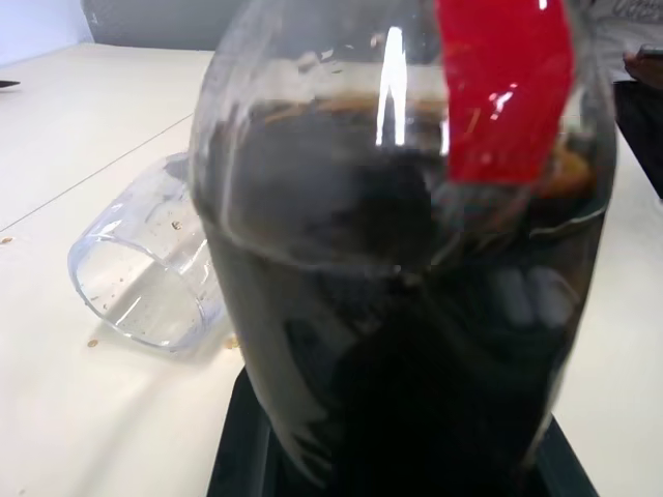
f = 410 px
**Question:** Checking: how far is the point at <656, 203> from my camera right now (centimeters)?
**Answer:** The distance from the camera to the point at <656, 203> is 26.7 centimeters.

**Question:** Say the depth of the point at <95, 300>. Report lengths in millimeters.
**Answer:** The point at <95, 300> appears at a camera distance of 181 millimeters.

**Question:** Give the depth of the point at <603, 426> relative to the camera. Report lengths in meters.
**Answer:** From the lens, the point at <603, 426> is about 0.149 meters away.

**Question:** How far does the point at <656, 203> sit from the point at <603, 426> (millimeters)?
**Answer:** The distance of the point at <603, 426> from the point at <656, 203> is about 191 millimeters.

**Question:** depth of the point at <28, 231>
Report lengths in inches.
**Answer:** The camera sees the point at <28, 231> at a depth of 10.1 inches.

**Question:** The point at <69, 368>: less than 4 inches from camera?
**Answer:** no

